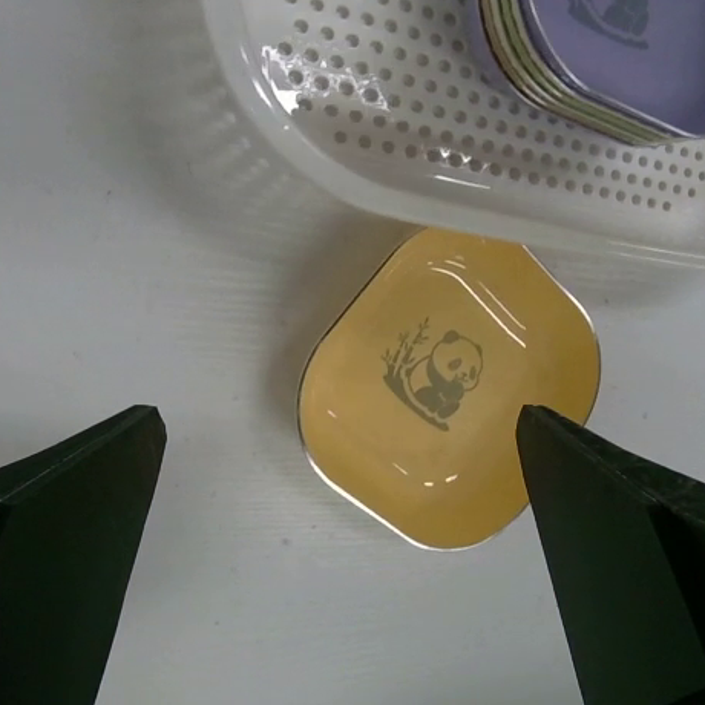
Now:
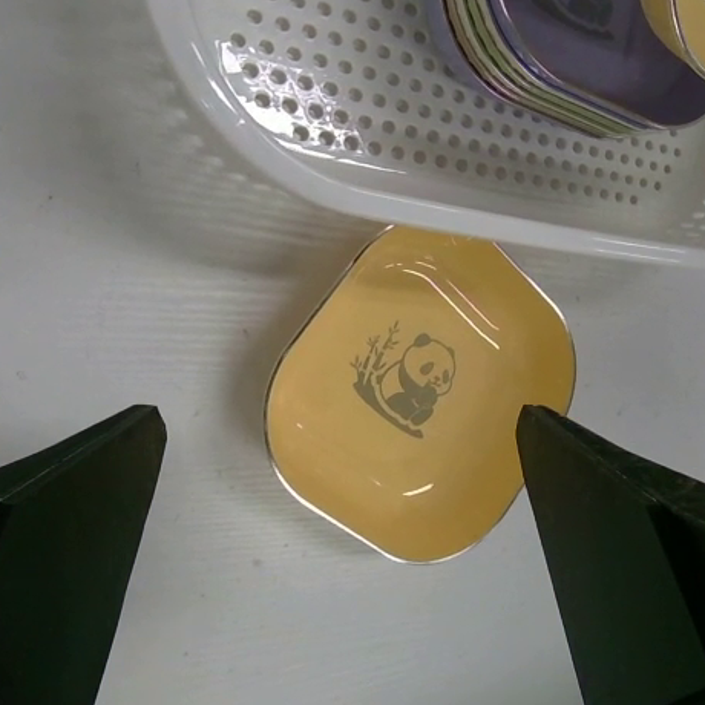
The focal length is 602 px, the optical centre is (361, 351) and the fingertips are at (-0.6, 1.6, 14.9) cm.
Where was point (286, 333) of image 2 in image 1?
[321, 325]
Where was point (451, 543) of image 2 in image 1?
[472, 532]
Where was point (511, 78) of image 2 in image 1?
[543, 88]
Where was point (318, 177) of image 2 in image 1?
[355, 180]
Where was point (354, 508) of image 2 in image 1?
[381, 494]
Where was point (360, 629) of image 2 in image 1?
[382, 611]
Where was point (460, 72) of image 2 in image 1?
[496, 80]
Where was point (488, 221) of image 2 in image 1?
[518, 225]
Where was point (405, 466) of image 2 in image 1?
[430, 457]
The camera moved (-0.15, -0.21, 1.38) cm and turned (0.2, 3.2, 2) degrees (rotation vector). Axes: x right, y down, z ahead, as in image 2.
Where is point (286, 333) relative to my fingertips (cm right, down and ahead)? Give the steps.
In image 1: (321, 325)
Lens distortion: small
With the camera's turn undone = (321, 325) rotated by (-0.2, -3.2, -2) degrees = (286, 329)
Disparity in y = 329 - 333 = -4 px, too small to triangulate
Estimated depth ≈ 27.1 cm
Right of the camera = (x - centre x) * depth / focal length = (286 - 361) * 27.1 / 602 = -3.4 cm
Down from the camera = (y - centre y) * depth / focal length = (333 - 351) * 27.1 / 602 = -0.8 cm
Offset = (right, down, depth) - fingertips = (-3.4, -0.8, 27.1) - (-0.6, 1.6, 14.9) = (-2.8, -2.4, 12.2) cm
Would closing now pinch that exact spot? no
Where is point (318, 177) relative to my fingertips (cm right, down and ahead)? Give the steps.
In image 1: (355, 180)
Lens distortion: small
With the camera's turn undone = (355, 180) rotated by (-0.2, -3.2, -2) degrees = (315, 183)
Disparity in y = 183 - 177 = 6 px, too small to triangulate
Estimated depth ≈ 17.8 cm
Right of the camera = (x - centre x) * depth / focal length = (318 - 361) * 17.8 / 602 = -1.3 cm
Down from the camera = (y - centre y) * depth / focal length = (177 - 351) * 17.8 / 602 = -5.1 cm
Offset = (right, down, depth) - fingertips = (-1.3, -5.1, 17.8) - (-0.6, 1.6, 14.9) = (-0.7, -6.7, 2.9) cm
Would closing now pinch that exact spot? no
